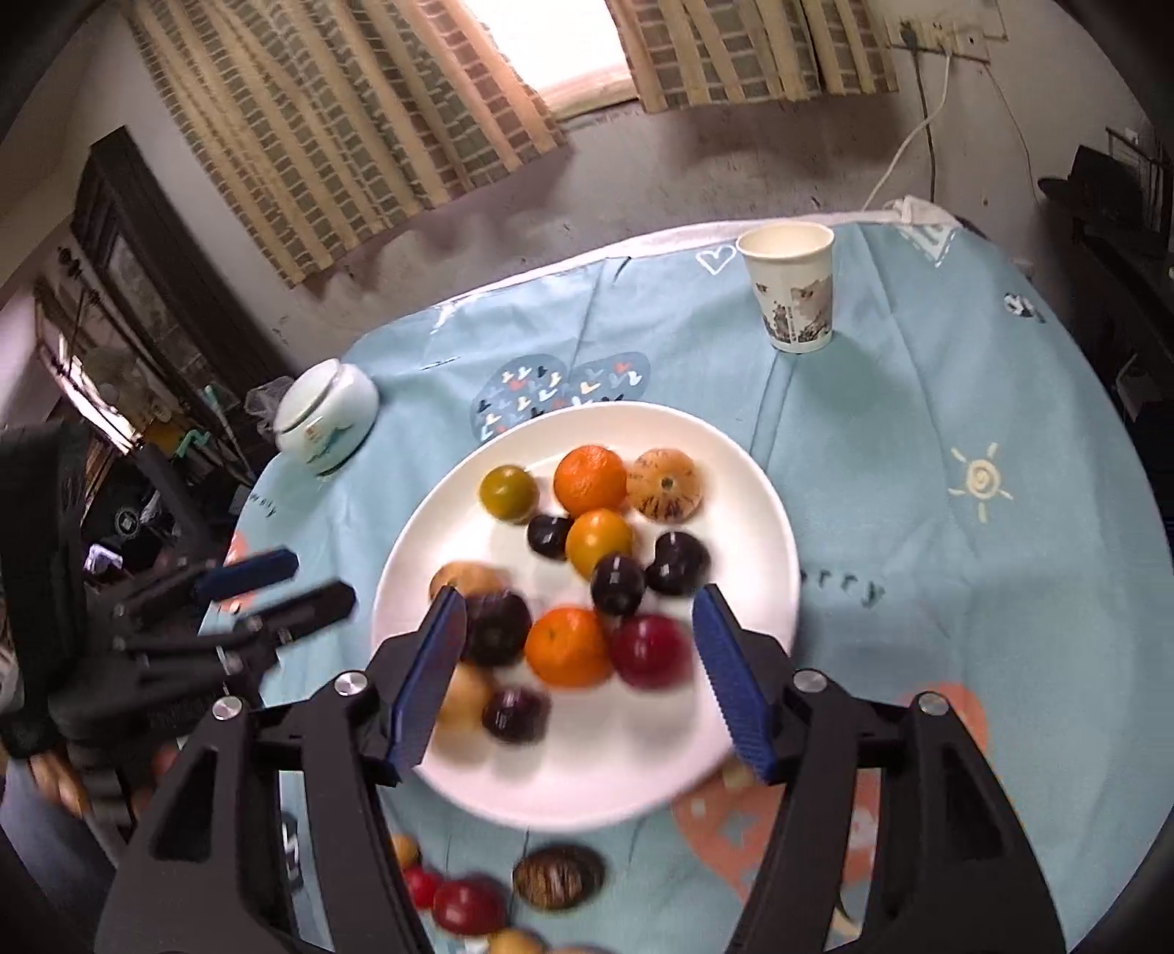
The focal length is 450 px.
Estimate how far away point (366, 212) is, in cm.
87.4
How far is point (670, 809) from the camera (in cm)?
16.7
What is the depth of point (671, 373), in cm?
33.3
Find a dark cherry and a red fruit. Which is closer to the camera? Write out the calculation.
Dark cherry: pixel (679, 568), depth ≈ 21.2 cm
Red fruit: pixel (650, 647), depth ≈ 18.5 cm
Compare the depths: 18.5 < 21.2
Closer to the camera: red fruit
